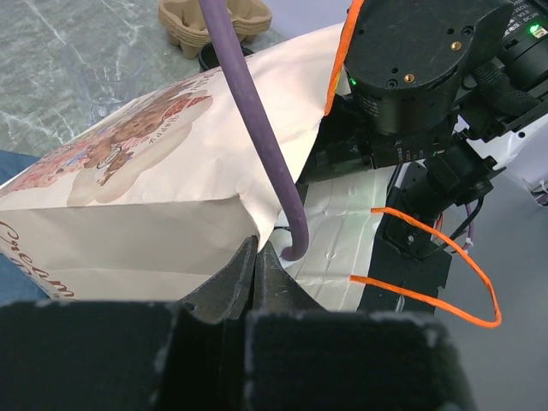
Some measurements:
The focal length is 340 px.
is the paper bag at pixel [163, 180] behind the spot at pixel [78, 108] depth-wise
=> No
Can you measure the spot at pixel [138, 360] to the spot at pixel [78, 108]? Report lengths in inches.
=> Roughly 19.7 in
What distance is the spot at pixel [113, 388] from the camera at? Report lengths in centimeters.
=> Roughly 2.9 cm
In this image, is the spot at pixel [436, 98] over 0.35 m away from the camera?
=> No
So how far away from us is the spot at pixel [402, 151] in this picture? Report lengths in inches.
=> Roughly 8.5 in
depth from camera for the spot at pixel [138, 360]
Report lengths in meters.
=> Roughly 0.031 m
